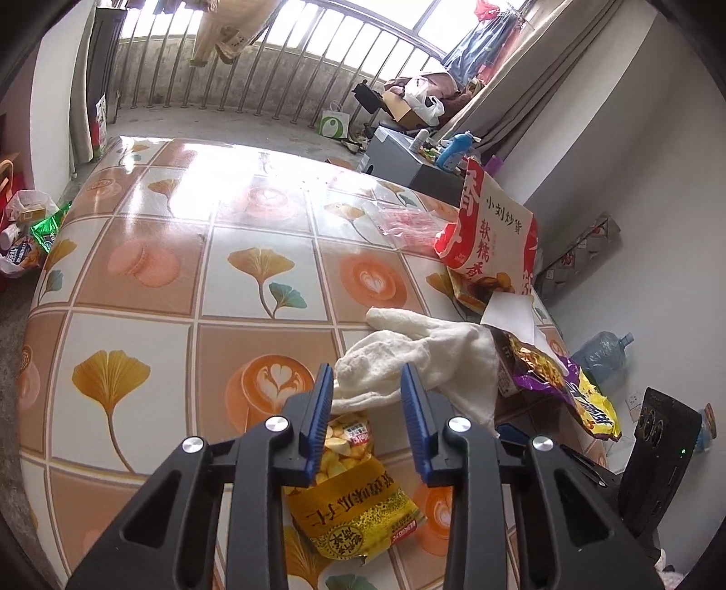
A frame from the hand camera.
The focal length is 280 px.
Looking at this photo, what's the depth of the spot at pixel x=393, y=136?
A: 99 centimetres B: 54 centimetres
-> A
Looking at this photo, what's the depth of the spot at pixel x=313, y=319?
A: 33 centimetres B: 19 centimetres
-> B
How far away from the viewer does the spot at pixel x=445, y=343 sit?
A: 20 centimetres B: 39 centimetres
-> A
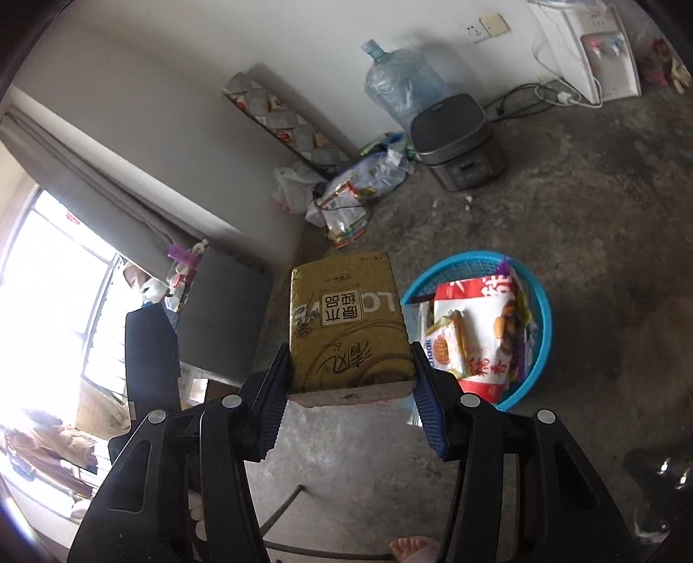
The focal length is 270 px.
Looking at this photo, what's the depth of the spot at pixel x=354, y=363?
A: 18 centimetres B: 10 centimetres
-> B
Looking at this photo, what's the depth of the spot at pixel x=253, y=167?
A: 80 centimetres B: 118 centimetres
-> B
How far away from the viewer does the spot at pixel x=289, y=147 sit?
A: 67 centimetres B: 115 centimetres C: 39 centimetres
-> B
